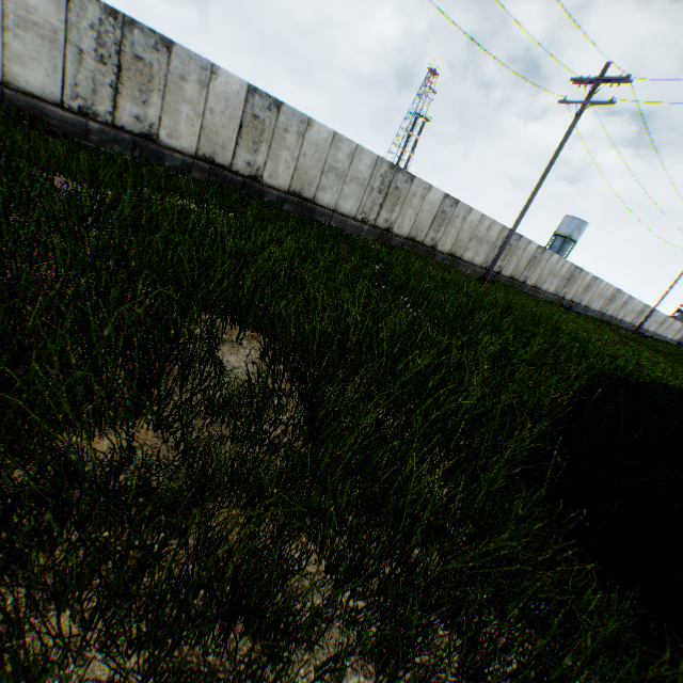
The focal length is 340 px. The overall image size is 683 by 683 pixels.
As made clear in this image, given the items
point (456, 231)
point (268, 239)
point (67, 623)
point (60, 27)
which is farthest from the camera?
point (456, 231)

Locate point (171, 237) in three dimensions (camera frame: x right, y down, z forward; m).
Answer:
(-2.57, -1.57, 5.15)

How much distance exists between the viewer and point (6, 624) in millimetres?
1225

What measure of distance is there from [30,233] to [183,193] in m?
6.03

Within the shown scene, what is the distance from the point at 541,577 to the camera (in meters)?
1.97

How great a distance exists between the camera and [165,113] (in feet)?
36.7

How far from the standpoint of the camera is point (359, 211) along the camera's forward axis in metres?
16.5

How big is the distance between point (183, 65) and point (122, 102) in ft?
7.33

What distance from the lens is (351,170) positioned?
15.2 meters

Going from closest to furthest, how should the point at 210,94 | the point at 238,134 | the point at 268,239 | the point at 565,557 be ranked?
the point at 565,557 < the point at 268,239 < the point at 210,94 < the point at 238,134

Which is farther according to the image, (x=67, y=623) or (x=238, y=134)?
(x=238, y=134)

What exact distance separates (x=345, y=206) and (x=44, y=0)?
430 inches

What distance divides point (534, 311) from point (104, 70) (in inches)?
707

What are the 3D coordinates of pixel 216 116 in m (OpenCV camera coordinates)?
(-4.36, -7.81, 11.87)

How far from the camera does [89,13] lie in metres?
9.33

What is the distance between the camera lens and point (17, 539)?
45.3 inches

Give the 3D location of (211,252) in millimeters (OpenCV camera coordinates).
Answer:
(-1916, -1317, 5047)

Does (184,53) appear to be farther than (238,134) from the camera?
No

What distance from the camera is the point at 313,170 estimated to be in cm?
1441

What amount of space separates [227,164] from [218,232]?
8822 millimetres

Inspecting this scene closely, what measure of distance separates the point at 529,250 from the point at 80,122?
1022 inches

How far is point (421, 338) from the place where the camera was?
4785 mm

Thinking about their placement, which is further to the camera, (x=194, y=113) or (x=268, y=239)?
(x=194, y=113)
